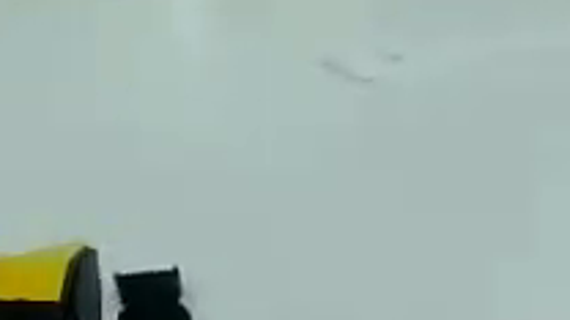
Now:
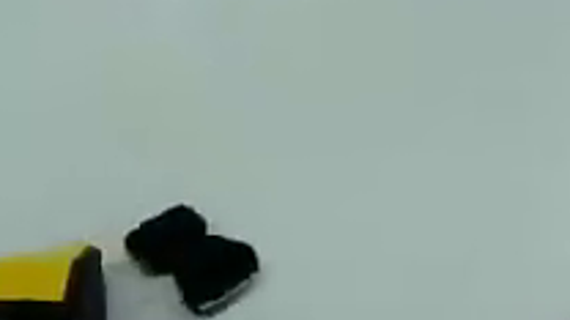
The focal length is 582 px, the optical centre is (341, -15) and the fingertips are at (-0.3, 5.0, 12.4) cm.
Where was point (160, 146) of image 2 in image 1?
[163, 209]
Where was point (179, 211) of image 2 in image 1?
[168, 274]
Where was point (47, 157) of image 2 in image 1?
[66, 207]
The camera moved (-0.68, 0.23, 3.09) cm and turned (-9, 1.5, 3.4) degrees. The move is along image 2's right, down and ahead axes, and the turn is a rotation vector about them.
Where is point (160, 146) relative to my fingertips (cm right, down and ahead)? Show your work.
Match in image 1: (163, 209)
Lens distortion: too large to triangulate
Depth by eye ≈ 17.3 cm
Right of the camera ≈ -5.7 cm
Down from the camera ≈ 5.1 cm
Offset = (right, down, depth) − fingertips = (-5.7, 5.1, 17.3) − (-0.3, 5.0, 12.4) = (-5.4, 0.1, 4.9) cm
Between the fingers? no
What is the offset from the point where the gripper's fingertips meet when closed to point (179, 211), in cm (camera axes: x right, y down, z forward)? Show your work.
Match in image 1: (168, 274)
Lens distortion: too large to triangulate
Depth by eye ≈ 13.1 cm
Right of the camera ≈ -4.0 cm
Down from the camera ≈ 5.5 cm
Offset = (right, down, depth) − fingertips = (-4.0, 5.5, 13.1) − (-0.3, 5.0, 12.4) = (-3.7, 0.5, 0.7) cm
Between the fingers? maybe
